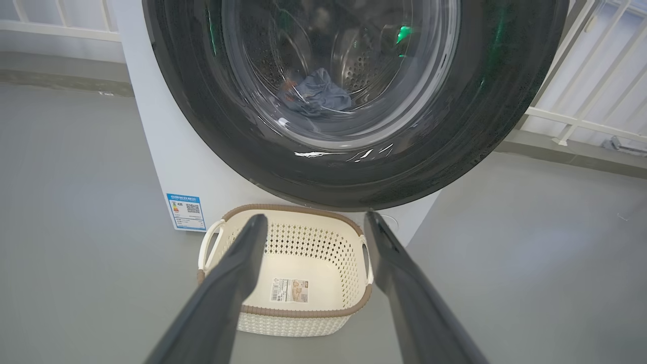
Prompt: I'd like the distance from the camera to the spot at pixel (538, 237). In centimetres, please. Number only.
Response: 81.1

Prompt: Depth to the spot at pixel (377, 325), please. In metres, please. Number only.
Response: 0.499

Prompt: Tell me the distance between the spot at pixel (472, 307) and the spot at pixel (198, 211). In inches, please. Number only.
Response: 25.7

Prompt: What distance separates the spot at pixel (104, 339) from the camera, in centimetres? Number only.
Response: 40.4

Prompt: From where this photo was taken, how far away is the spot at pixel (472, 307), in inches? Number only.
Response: 22.1

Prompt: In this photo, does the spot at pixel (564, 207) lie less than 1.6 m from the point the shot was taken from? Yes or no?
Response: Yes

